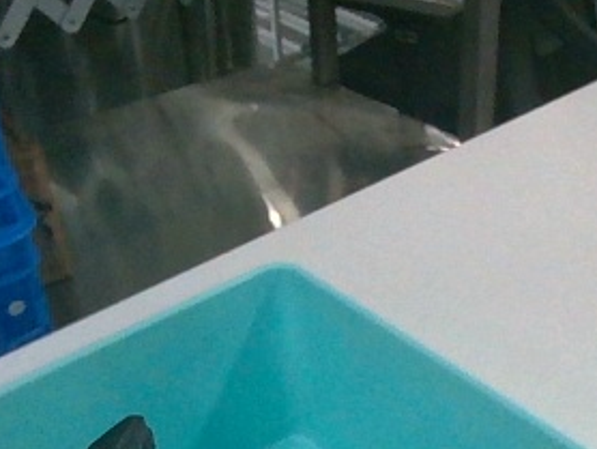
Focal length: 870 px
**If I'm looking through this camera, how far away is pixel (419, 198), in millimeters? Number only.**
679

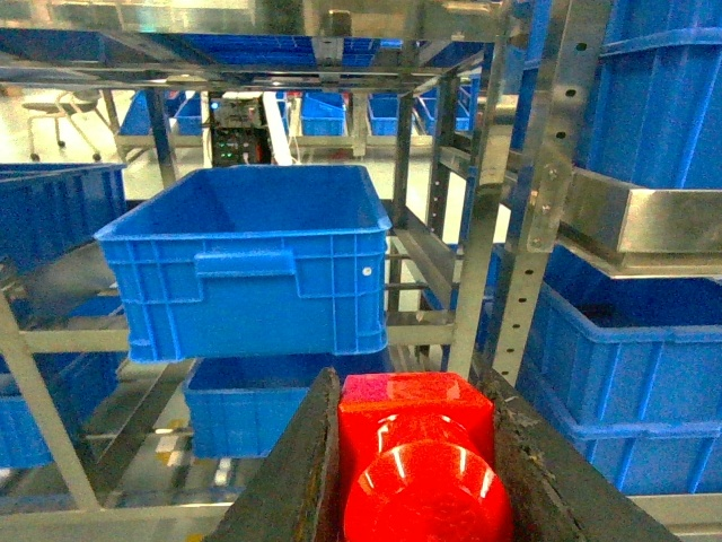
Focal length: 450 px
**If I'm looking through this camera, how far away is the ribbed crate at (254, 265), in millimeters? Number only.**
487

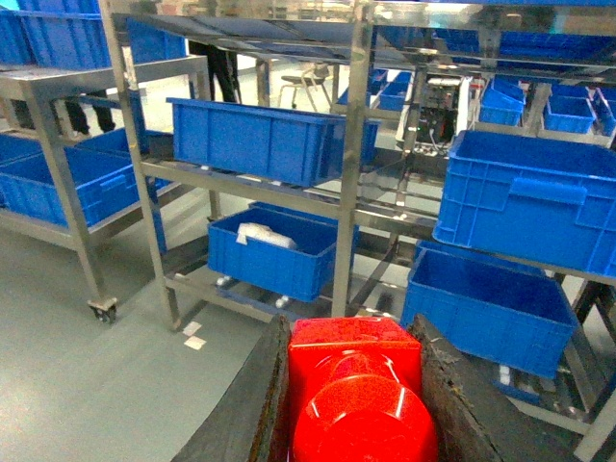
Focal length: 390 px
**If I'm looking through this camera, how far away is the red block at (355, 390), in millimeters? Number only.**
71

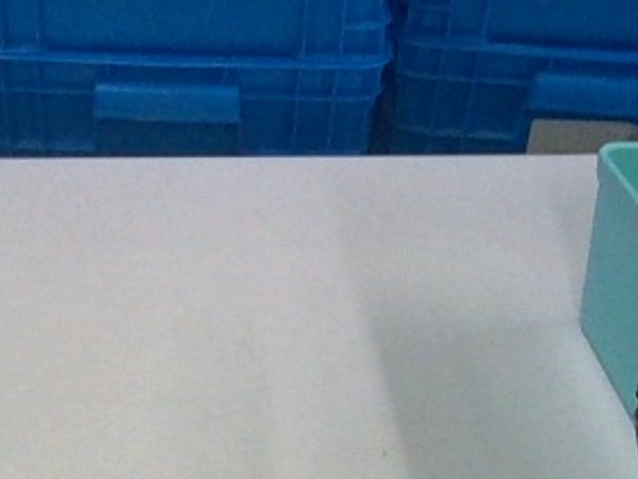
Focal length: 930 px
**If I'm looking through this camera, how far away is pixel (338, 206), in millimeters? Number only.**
583

